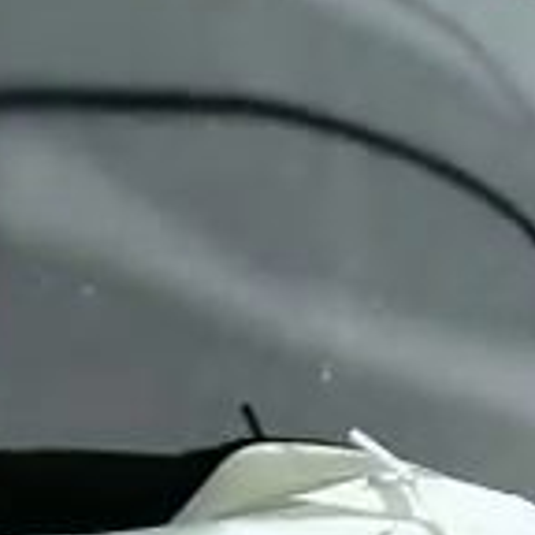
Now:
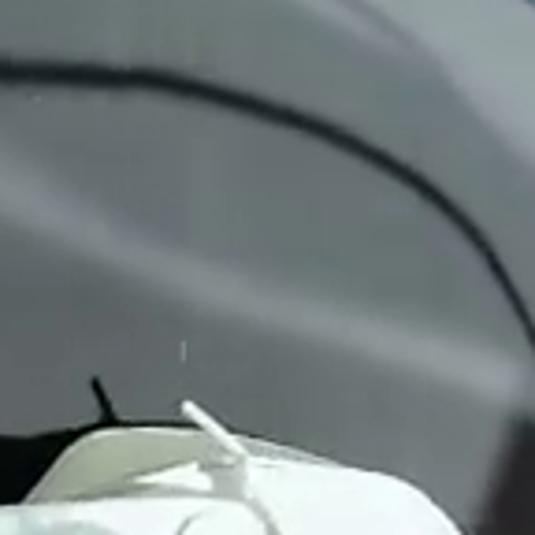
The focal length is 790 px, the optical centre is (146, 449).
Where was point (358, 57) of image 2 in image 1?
[457, 96]
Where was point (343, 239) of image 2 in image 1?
[441, 277]
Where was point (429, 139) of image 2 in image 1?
[522, 179]
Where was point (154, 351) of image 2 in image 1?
[262, 381]
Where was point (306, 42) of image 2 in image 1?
[409, 80]
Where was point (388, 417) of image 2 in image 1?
[477, 453]
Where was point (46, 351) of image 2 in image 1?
[160, 377]
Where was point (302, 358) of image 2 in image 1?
[400, 393]
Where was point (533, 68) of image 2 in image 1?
out of view
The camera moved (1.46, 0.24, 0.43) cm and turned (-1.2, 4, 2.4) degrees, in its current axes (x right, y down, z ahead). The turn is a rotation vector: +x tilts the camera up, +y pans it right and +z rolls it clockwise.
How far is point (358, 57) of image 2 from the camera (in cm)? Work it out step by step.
Same point in image 1: (457, 96)
Lens distortion: too large to triangulate
Depth ≈ 25.8 cm
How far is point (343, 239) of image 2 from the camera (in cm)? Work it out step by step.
Same point in image 1: (441, 277)
Lens distortion: too large to triangulate
Depth ≈ 25.5 cm
